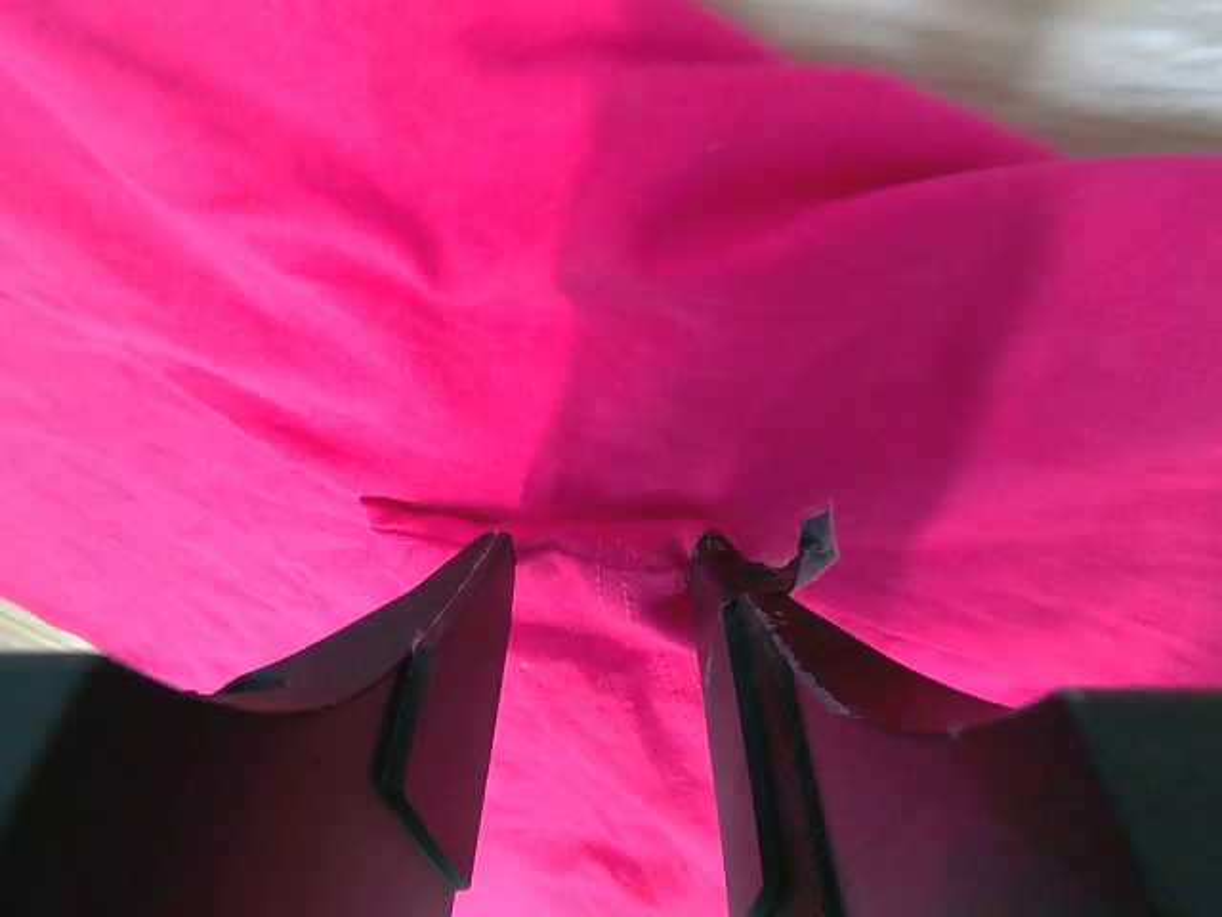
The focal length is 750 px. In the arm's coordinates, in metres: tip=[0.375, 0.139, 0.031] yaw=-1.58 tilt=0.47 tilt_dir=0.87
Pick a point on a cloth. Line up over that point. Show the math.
Cloth: at (375, 281)
Spot straight below the gripper: (618, 518)
Offset right in the image ≈ -0.047 m
Offset up in the image ≈ 0.048 m
Image right, in the arm's axes = (cos(yaw), sin(yaw)) = (cos(-1.58), sin(-1.58)) = (-0.009, -1.000)
Image up, in the arm's axes = (-sin(yaw), cos(yaw)) = (1.000, -0.009)
Move = offset right × image right + offset up × image up = -0.047 × (-0.009, -1.000) + 0.048 × (1.000, -0.009) = (0.048, 0.047) m
Goal = tip + move = (0.375, 0.139) + (0.048, 0.047) = (0.423, 0.186) m
Distance to move = √(0.048² + 0.047²) = 0.067 m
Lined up before moving (within 0.02 m)? 0.067 ≥ 0.02, so no
